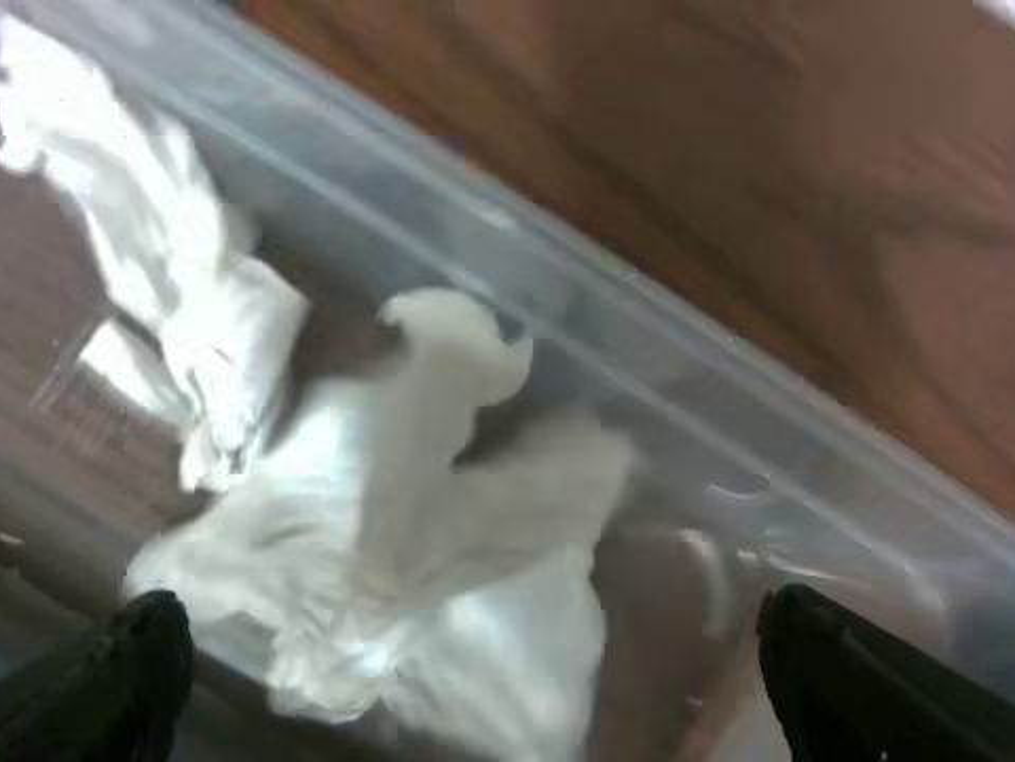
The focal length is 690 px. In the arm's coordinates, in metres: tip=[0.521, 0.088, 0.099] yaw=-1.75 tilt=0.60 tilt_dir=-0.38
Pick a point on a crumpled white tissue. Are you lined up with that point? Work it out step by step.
Crumpled white tissue: at (404, 509)
Where the gripper would land, going straight down: (428, 565)
Error right in the picture ≈ -0.005 m
Error up in the picture ≈ 0.012 m
Picture right, in the arm's axes = (cos(yaw), sin(yaw)) = (cos(-1.75), sin(-1.75)) = (-0.178, -0.984)
Picture up, in the arm's axes = (-sin(yaw), cos(yaw)) = (0.984, -0.178)
Move = error right * picture right + error up * picture up = -0.005 * (-0.178, -0.984) + 0.012 * (0.984, -0.178) = (0.013, 0.003) m
Target = tip + move = (0.521, 0.088) + (0.013, 0.003) = (0.534, 0.091) m
Length of the move = sqrt(0.013^2 + 0.003^2) = 0.013 m
Lined up (within 0.02 m)? 0.013 < 0.02, so yes
